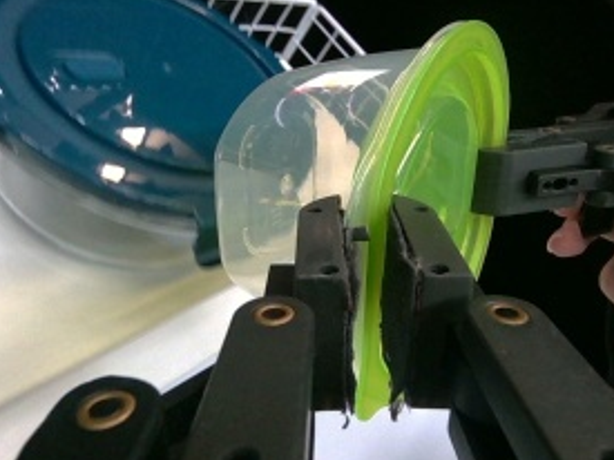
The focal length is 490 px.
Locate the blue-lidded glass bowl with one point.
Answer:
(83, 123)

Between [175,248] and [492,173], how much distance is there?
151 mm

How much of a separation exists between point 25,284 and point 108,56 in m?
0.097

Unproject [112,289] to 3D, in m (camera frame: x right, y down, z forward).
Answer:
(-0.084, 0.026, 0.211)

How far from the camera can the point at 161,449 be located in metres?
0.056

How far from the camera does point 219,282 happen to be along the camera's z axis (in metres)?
0.243

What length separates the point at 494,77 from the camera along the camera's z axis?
0.519ft

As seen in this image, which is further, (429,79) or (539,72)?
(539,72)

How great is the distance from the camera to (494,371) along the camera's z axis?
0.061 m

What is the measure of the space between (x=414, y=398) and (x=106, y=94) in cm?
16.3

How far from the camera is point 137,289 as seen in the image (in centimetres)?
21.7

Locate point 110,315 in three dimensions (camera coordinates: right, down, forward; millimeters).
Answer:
(-82, 36, 204)

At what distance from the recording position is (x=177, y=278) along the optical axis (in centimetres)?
23.1

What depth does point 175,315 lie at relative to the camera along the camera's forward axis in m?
0.220

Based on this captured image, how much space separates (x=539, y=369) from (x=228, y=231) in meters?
0.127

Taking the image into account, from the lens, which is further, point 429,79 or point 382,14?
point 382,14

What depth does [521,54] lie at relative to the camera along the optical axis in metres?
1.084

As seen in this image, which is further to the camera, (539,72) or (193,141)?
(539,72)
